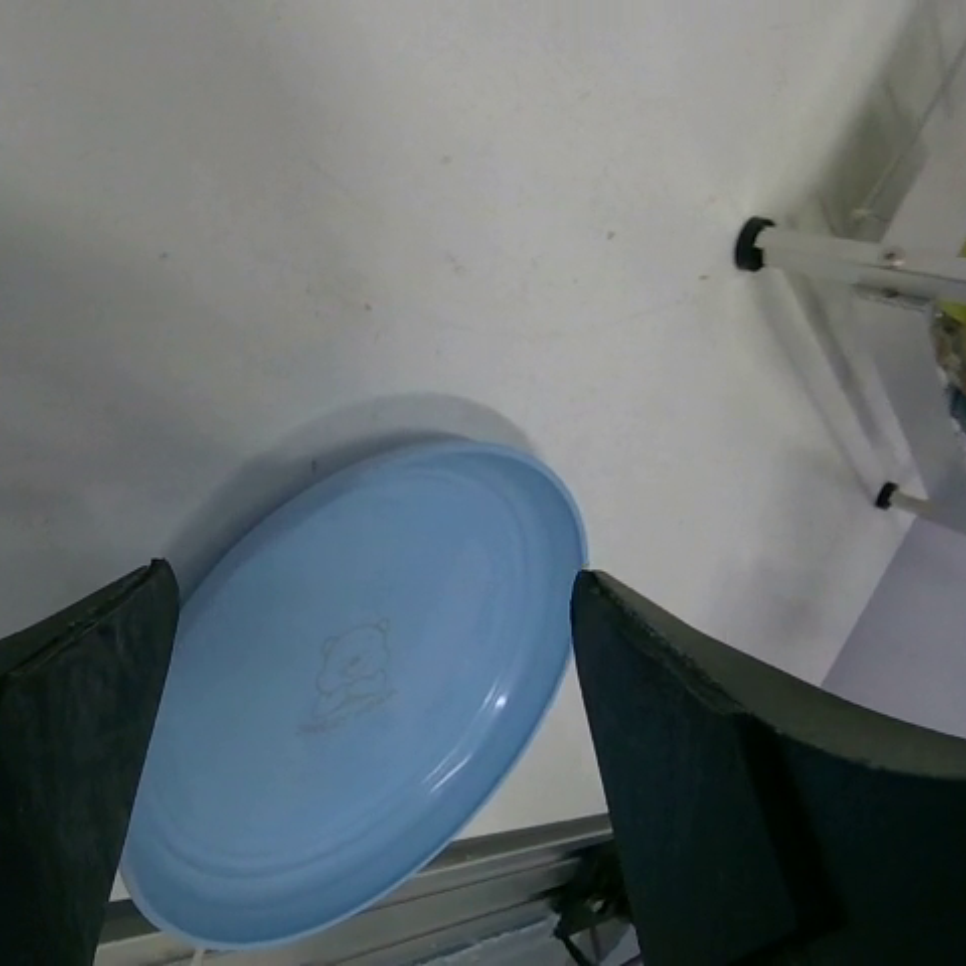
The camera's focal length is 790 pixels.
how far forward along the gripper's pointing direction is the plate at 371,655 relative to the finger tips
A rough figure will do.
Answer:
2 inches
